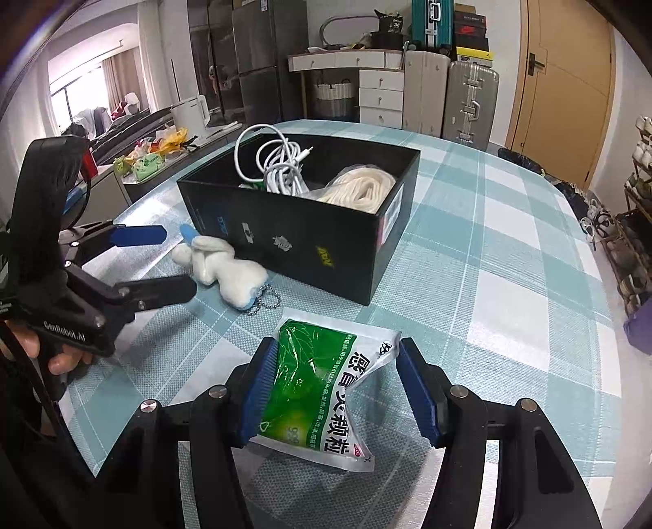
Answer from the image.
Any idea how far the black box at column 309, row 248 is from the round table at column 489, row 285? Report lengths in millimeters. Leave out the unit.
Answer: 148
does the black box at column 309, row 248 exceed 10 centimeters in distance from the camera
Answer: Yes
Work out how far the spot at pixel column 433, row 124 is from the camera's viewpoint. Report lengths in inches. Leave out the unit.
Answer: 56.7
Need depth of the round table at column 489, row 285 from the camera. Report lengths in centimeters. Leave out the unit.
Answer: 18.2
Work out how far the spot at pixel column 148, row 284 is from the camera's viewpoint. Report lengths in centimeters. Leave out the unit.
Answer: 11.2
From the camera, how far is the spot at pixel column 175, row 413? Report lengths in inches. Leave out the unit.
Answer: 2.5
